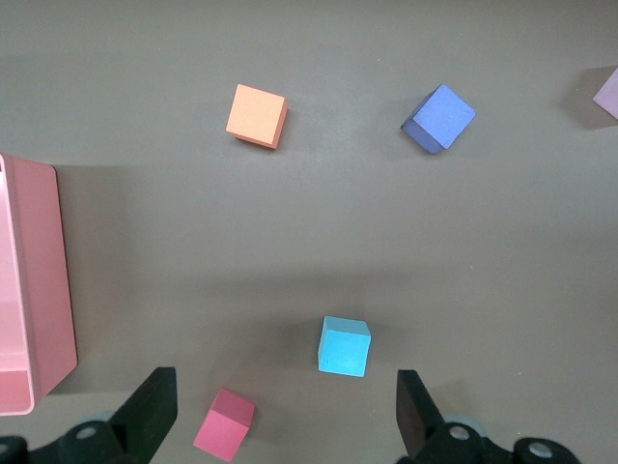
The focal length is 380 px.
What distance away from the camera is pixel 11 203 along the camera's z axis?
425mm

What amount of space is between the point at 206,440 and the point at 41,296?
0.940ft

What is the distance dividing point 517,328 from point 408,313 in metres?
0.167

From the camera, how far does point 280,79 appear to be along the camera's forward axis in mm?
511

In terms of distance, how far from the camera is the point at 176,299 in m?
0.544

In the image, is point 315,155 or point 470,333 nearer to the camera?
point 315,155

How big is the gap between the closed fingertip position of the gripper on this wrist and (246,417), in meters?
0.420

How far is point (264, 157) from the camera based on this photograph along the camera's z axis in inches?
20.58

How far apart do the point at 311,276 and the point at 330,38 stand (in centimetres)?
33.1

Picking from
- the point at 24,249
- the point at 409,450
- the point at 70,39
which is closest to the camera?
the point at 409,450

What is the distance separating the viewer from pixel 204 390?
56.1 centimetres

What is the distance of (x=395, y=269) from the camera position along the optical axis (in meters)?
0.545

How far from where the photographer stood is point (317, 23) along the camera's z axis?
50.4 centimetres

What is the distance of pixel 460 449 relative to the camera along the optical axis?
0.097 meters

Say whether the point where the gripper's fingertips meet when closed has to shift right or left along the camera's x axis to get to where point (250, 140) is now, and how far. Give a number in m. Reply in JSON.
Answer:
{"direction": "left", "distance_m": 0.068}

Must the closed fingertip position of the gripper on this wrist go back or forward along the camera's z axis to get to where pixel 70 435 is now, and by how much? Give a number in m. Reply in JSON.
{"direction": "back", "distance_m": 0.062}

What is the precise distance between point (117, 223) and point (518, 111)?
588mm

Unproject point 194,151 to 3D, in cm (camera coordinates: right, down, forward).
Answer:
(-16.4, -11.8, 52.0)

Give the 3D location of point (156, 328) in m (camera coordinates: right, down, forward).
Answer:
(-0.229, 0.135, 0.549)

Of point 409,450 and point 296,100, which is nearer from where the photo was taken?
point 409,450

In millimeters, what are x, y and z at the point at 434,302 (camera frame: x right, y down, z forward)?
(180, 97, 552)

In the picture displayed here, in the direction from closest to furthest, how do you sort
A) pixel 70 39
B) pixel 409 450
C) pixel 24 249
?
pixel 409 450 → pixel 24 249 → pixel 70 39

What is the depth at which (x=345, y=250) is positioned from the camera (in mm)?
540

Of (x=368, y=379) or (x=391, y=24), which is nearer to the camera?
(x=391, y=24)

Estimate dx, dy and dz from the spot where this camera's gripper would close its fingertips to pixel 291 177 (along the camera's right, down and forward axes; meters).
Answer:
(-0.019, -0.145, 0.363)

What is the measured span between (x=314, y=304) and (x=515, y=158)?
35.6cm

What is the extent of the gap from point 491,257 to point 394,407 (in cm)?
26.9
